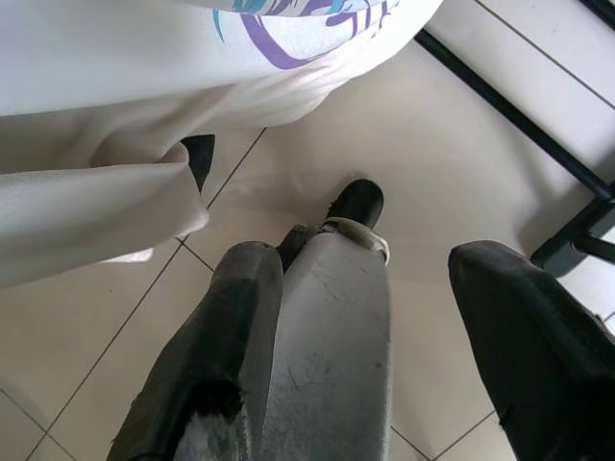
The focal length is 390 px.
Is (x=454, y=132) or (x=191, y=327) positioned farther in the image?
(x=454, y=132)

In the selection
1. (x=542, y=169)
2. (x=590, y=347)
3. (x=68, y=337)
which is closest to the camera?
(x=590, y=347)

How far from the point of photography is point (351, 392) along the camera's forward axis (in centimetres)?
13.1

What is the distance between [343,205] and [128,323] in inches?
20.00

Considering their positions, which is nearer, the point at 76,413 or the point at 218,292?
the point at 218,292

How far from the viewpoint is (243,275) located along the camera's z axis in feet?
0.251

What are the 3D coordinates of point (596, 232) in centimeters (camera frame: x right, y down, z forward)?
(39.8, 0.9, 53.5)

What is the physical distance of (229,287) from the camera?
7.2 cm

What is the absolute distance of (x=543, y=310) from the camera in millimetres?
68

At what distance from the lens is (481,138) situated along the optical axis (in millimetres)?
562

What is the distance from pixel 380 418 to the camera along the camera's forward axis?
0.418 ft

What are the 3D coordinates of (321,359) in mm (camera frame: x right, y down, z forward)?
(5, 48, 139)

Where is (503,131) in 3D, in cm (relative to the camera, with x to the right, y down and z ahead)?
(27.8, -13.5, 55.3)

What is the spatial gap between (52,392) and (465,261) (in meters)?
1.030

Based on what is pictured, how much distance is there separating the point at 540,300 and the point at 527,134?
1.851ft

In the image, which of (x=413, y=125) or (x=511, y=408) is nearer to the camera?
(x=511, y=408)

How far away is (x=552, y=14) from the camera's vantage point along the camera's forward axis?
1.661 feet

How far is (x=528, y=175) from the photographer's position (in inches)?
21.95

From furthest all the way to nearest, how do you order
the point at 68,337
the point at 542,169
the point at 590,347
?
the point at 68,337
the point at 542,169
the point at 590,347

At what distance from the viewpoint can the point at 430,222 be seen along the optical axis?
24.12 inches

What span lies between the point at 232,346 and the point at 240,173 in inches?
24.26

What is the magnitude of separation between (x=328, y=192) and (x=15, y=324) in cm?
74.0
